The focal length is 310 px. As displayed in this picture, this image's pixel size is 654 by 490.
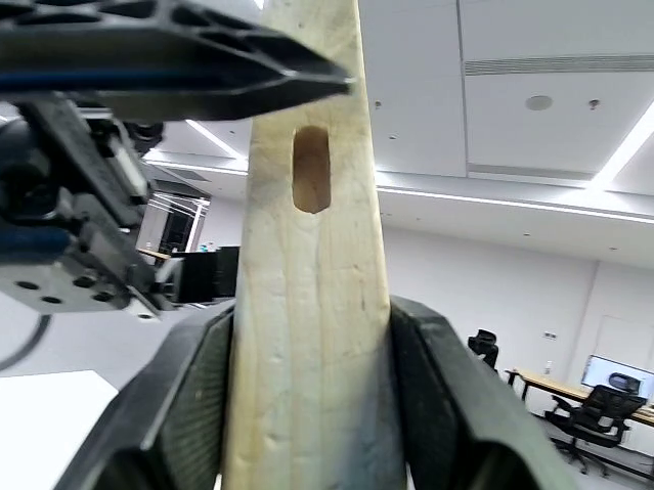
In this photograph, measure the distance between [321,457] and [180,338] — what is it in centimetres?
4.2

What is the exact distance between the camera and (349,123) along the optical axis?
104 millimetres

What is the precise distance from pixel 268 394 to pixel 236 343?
0.01 meters

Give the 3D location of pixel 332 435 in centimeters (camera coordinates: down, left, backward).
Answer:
(4.4, -0.1, -6.8)

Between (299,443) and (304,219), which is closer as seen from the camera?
(299,443)

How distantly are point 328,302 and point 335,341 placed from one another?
1.0cm

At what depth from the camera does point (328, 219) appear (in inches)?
3.49

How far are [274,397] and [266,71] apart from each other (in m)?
0.08

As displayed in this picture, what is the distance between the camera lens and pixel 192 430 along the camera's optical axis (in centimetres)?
5.7

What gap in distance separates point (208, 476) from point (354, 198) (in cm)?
7.6

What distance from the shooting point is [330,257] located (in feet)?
0.28

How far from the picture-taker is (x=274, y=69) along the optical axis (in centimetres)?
8.0

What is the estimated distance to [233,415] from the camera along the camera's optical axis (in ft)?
0.23

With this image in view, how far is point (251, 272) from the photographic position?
3.28 inches

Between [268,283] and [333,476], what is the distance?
4.8 centimetres

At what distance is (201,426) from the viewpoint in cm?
6.0

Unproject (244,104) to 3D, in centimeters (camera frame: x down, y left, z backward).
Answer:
(-3.5, 2.1, -8.3)

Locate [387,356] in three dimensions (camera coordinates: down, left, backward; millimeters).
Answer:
(27, -15, -73)

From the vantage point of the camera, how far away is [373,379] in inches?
2.81
